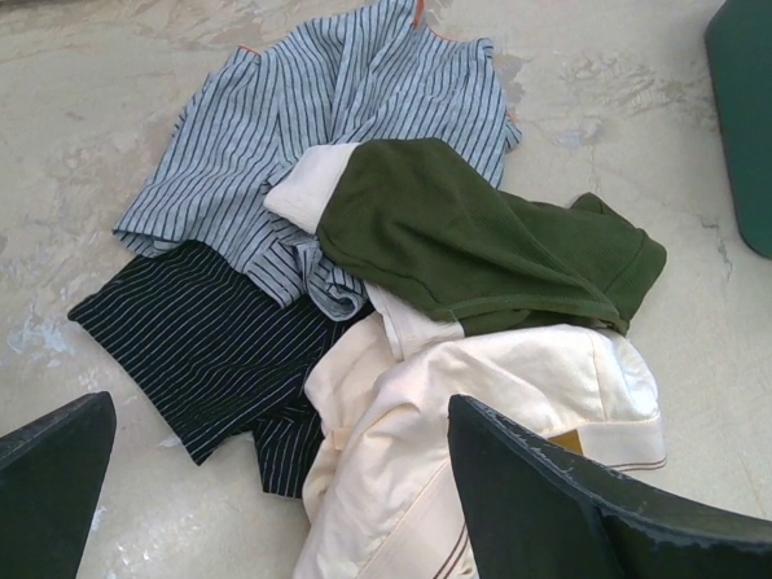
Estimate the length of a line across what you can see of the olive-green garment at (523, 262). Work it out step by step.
Actual span ≈ 20.0 cm
Endpoints: (333, 194), (640, 304)
Apparent span = √((640 − 333)² + (304 − 194)²) = 326 px
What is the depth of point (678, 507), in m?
0.077
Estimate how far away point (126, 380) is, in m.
0.348
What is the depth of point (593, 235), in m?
0.334
